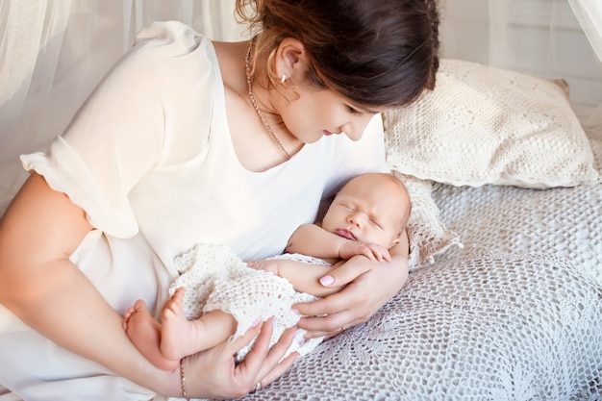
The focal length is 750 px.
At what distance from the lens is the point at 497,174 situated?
191 cm

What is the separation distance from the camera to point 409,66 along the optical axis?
1265 millimetres

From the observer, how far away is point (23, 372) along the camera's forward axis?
1.25 meters

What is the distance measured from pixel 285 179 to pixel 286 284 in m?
0.25

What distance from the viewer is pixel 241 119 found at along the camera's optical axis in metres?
1.45

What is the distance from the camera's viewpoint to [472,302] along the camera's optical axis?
152 centimetres

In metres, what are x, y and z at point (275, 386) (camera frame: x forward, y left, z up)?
(1.33, 0.05, -0.33)

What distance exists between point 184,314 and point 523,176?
104 centimetres

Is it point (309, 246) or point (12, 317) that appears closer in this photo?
point (12, 317)

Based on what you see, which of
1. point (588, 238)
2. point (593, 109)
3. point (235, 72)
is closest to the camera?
point (235, 72)

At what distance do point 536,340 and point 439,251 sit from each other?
0.98ft

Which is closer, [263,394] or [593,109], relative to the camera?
[263,394]

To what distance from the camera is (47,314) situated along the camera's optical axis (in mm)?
1182

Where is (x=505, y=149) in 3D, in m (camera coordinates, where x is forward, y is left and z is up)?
(1.92, -0.52, 0.13)

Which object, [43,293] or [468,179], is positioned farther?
[468,179]

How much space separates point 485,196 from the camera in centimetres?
196

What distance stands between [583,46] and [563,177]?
85 centimetres

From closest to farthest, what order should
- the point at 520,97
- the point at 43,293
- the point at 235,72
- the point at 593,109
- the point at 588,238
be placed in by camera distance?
the point at 43,293 → the point at 235,72 → the point at 588,238 → the point at 520,97 → the point at 593,109

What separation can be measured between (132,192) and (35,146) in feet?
1.65

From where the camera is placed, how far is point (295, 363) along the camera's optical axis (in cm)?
141

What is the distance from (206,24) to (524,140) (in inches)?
37.4

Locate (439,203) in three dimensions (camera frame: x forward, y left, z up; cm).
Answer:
(197, -37, -1)

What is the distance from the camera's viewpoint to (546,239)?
1.72 meters
